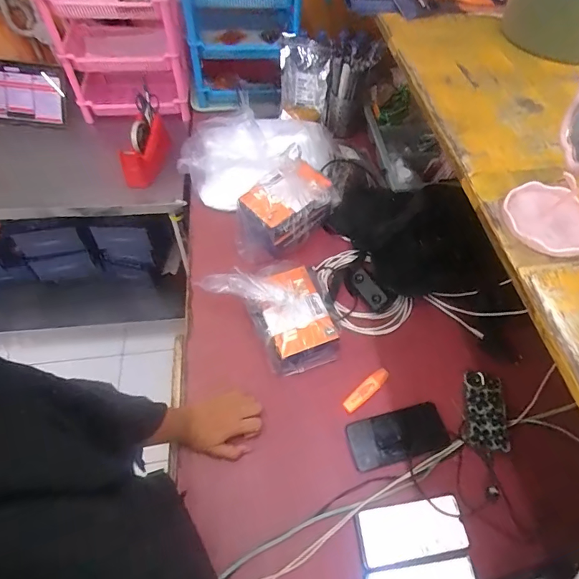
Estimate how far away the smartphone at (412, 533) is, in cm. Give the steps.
Edge pixels: (359, 543), (463, 525)
Physical size across the view ≈ 16.0 cm
Size in pixels = √((463 - 359)² + (543 - 525)²) = 106 px
Focal length ≈ 410 px
Distance = focal length · physical size / size in pixels = 410 · 16.0 / 106 = 61.9 cm
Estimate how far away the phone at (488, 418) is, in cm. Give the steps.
Edge pixels: (478, 370), (486, 455)
Physical size across the view ≈ 15.3 cm
Size in pixels = √((486 - 478)² + (455 - 370)²) = 85 px
Distance = focal length · physical size / size in pixels = 410 · 15.3 / 85 = 73.8 cm
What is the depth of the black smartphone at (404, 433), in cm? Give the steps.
Edge pixels: (349, 450), (444, 424)
Physical size across the view ≈ 17.0 cm
Size in pixels = √((444 - 349)² + (450 - 424)²) = 98 px
Distance = focal length · physical size / size in pixels = 410 · 17.0 / 98 = 71.1 cm
